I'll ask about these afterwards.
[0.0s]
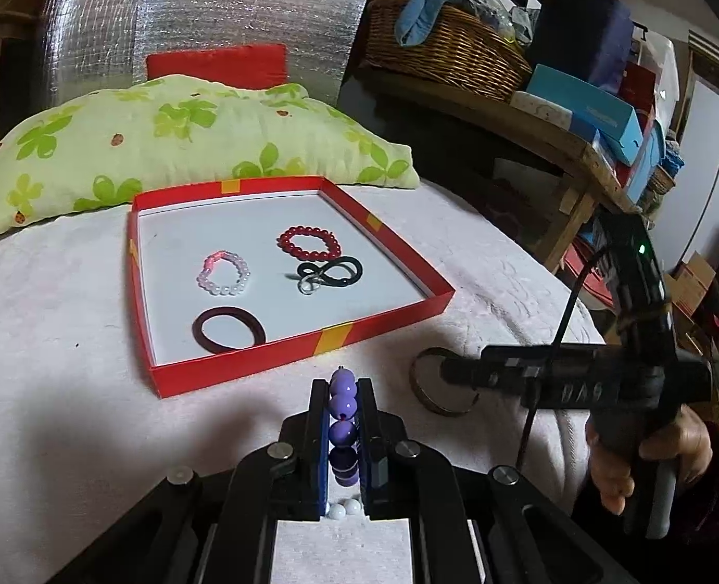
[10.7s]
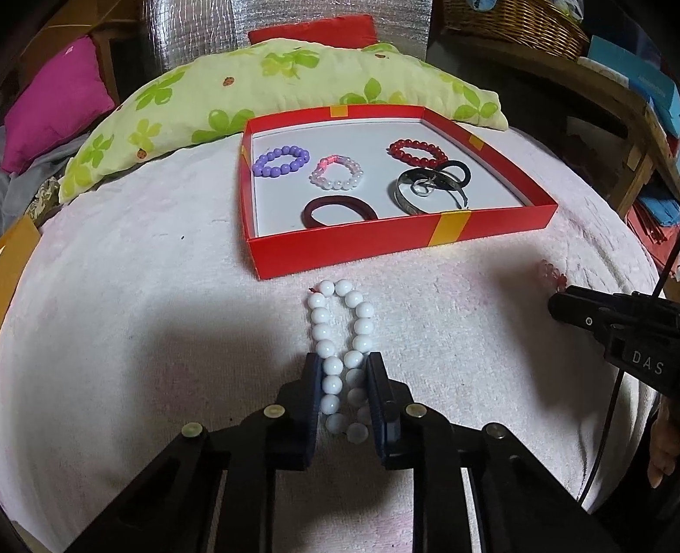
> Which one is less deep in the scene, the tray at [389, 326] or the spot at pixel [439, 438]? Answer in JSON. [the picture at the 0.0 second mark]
{"value": "spot at pixel [439, 438]"}
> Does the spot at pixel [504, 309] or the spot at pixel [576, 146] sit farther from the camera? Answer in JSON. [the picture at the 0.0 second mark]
{"value": "spot at pixel [576, 146]"}
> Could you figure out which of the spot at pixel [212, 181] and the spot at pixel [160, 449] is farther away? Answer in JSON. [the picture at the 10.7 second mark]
{"value": "spot at pixel [212, 181]"}
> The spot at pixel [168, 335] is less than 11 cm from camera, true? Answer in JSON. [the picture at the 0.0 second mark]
{"value": false}
